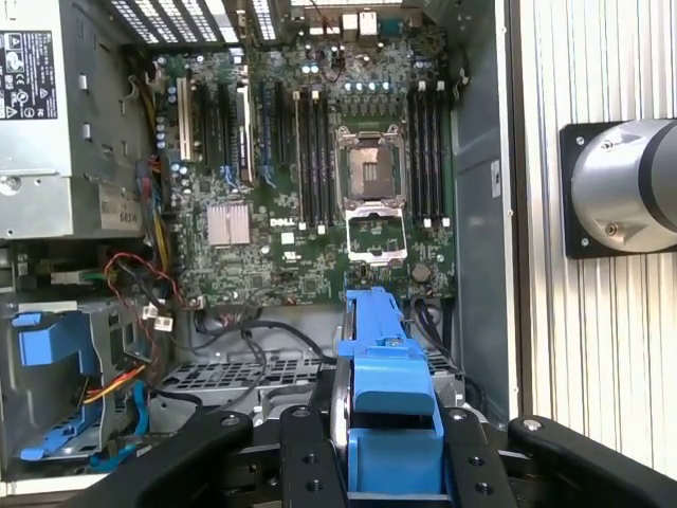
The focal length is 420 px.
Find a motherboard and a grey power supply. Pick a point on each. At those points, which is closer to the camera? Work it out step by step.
Motherboard: at (318, 158), depth ≈ 46.0 cm
Grey power supply: at (41, 116), depth ≈ 30.6 cm
Compare the depths: 30.6 < 46.0
Closer to the camera: grey power supply
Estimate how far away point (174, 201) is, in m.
0.448
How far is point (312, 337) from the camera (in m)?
0.478
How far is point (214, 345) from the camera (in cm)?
47.7
